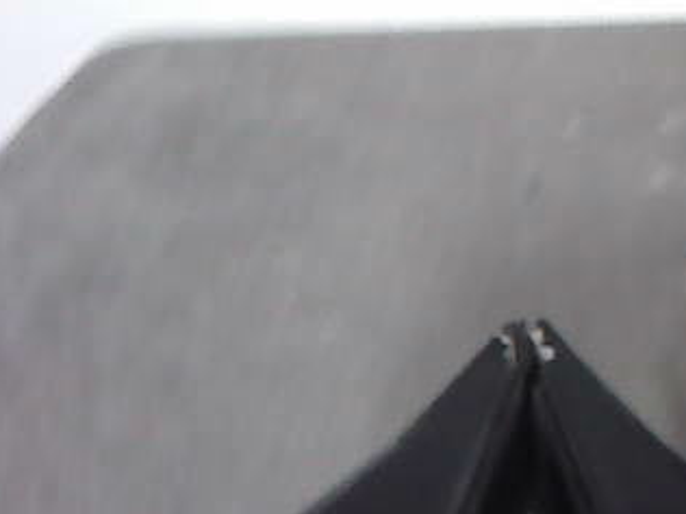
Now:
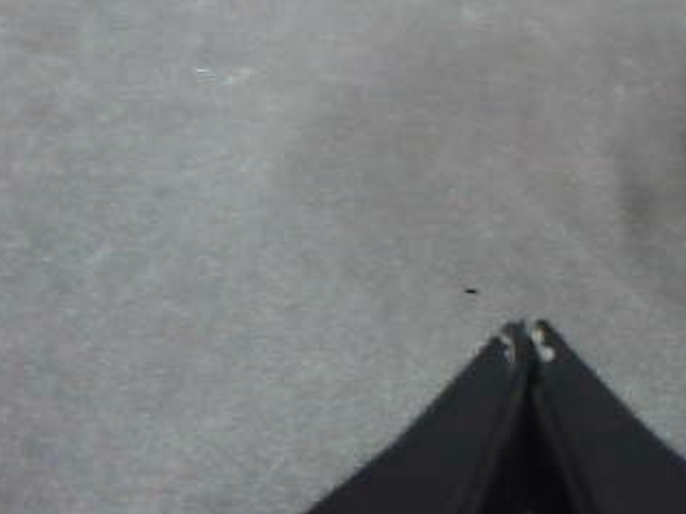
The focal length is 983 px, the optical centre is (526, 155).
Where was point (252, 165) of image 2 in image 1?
[348, 415]
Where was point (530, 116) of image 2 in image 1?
[581, 339]
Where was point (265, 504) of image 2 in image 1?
out of view
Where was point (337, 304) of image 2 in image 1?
out of view
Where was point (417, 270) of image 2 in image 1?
hidden
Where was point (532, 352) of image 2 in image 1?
on the gripper
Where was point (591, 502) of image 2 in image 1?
on the gripper
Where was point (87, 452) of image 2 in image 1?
out of view
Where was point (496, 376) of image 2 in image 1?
on the gripper
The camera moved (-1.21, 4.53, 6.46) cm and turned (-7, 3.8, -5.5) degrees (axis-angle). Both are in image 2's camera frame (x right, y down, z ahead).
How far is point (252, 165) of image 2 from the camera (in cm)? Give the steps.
In image 1: (348, 415)
Lens distortion: small
With the camera's turn undone = (348, 415) rotated by (7, -3.8, 5.5) degrees = (266, 272)
Disparity in y = 272 − 165 = 107 px
Pixels from centre = 272 − 155 = 117 px
Depth = (focal length × move down − pixels from centre × move ahead) / disparity = (983 × 4.53 − 117 × 6.46) / 107 = (4452.99 − 755.82) / 107 = 3697.17 / 107 = 34.6 cm
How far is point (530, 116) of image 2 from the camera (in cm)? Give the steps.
In image 1: (581, 339)
Lens distortion: small
With the camera's turn undone = (581, 339) rotated by (7, -3.8, 5.5) degrees = (504, 218)
Disparity in y = 218 − 116 = 102 px
Pixels from centre = 218 − 155 = 63 px
Depth = (focal length × move down − pixels from centre × move ahead) / disparity = (983 × 4.53 − 63 × 6.46) / 102 = (4452.99 − 406.98) / 102 = 4046.01 / 102 = 39.7 cm
